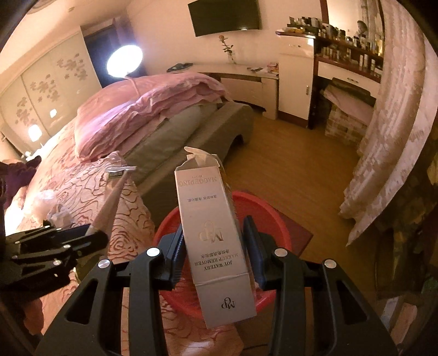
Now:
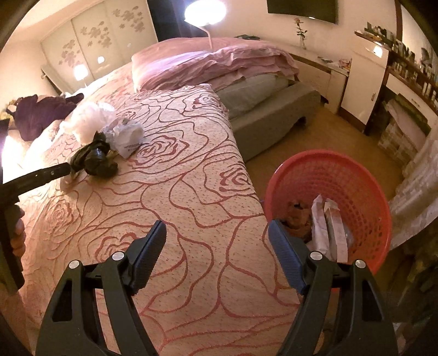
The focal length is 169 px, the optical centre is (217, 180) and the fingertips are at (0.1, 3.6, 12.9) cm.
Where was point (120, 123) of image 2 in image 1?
[57, 208]
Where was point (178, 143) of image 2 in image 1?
[90, 221]
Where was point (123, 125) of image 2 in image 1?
[58, 212]
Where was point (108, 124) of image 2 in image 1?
[50, 210]
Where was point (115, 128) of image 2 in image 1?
[53, 215]
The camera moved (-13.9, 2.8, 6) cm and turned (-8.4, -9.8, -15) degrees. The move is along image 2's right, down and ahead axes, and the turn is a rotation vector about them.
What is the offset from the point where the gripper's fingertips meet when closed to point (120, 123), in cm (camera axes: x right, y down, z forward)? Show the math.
In image 1: (57, 208)
Lens distortion: too large to triangulate
Depth ≈ 21.7 cm
Right of the camera ≈ -14.8 cm
Down from the camera ≈ -8.7 cm
From the fingertips = (right, down, depth) - fingertips = (-14.8, -8.7, 21.7) - (0.1, 3.6, 12.9) = (-14.9, -12.3, 8.8) cm
Is that point where the fingertips would close? no
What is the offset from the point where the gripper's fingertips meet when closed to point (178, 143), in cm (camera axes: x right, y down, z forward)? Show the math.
In image 1: (90, 221)
Lens distortion: too large to triangulate
Depth ≈ 20.5 cm
Right of the camera = (x - centre x) * depth / focal length = (178 - 217) * 20.5 / 169 = -4.7 cm
Down from the camera = (y - centre y) * depth / focal length = (143 - 180) * 20.5 / 169 = -4.5 cm
From the fingertips = (right, down, depth) - fingertips = (-4.7, -4.5, 20.5) - (0.1, 3.6, 12.9) = (-4.8, -8.1, 7.6) cm
Is that point where the fingertips would close? no
